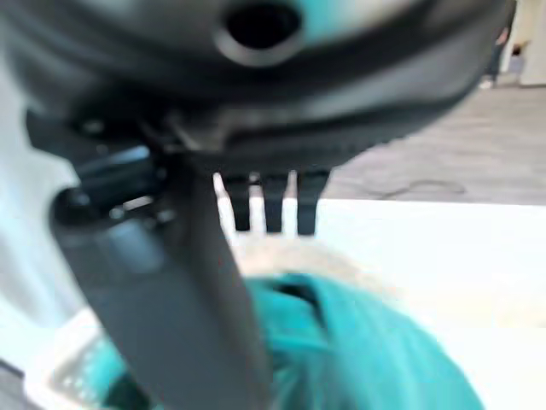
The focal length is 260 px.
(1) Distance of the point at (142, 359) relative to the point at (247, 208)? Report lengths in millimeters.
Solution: about 71 millimetres
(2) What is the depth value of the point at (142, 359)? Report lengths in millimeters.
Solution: about 57 millimetres
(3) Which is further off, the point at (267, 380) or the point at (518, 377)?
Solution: the point at (518, 377)
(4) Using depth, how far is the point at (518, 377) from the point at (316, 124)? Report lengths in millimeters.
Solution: about 260 millimetres
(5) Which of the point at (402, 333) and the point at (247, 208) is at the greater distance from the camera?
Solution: the point at (402, 333)
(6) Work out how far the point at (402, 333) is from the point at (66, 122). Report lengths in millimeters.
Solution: about 169 millimetres
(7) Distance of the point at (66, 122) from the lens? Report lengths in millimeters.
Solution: about 50 millimetres
